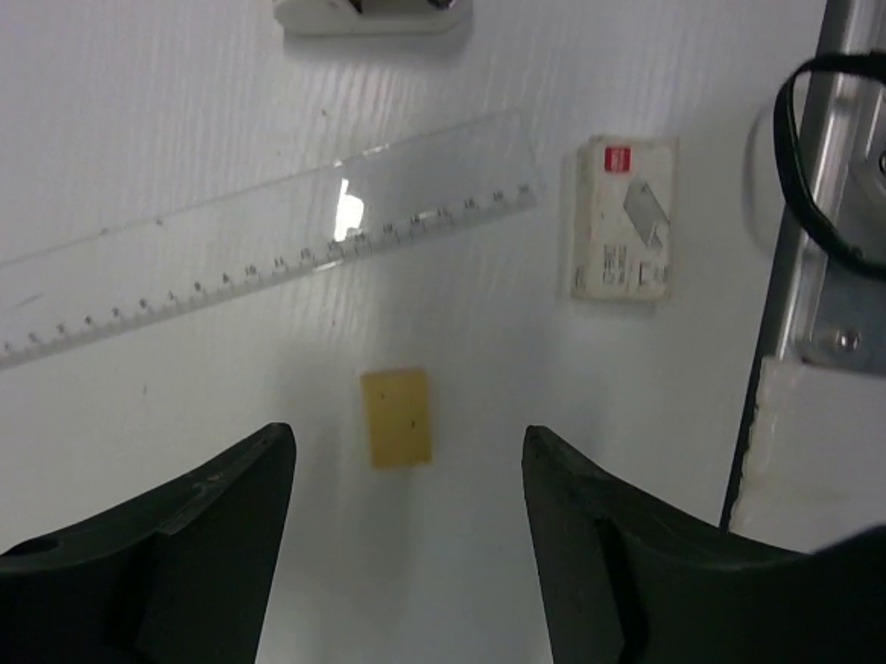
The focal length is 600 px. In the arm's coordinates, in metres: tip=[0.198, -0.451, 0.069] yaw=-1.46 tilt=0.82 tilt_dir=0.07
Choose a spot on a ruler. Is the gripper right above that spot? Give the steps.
Ruler: pixel (81, 294)
Spot straight below the gripper: (405, 407)
Offset right in the image ≈ -0.111 m
Offset up in the image ≈ 0.042 m
Image right, in the arm's axes = (cos(yaw), sin(yaw)) = (cos(-1.46), sin(-1.46)) = (0.111, -0.994)
Image up, in the arm's axes = (-sin(yaw), cos(yaw)) = (0.994, 0.111)
Move = offset right * image right + offset up * image up = -0.111 * (0.111, -0.994) + 0.042 * (0.994, 0.111) = (0.029, 0.115) m
Target = tip + move = (0.198, -0.451) + (0.029, 0.115) = (0.227, -0.336) m
Length of the move = sqrt(0.029^2 + 0.115^2) = 0.119 m
Lined up (within 0.02 m)? 0.119 >= 0.02, so no
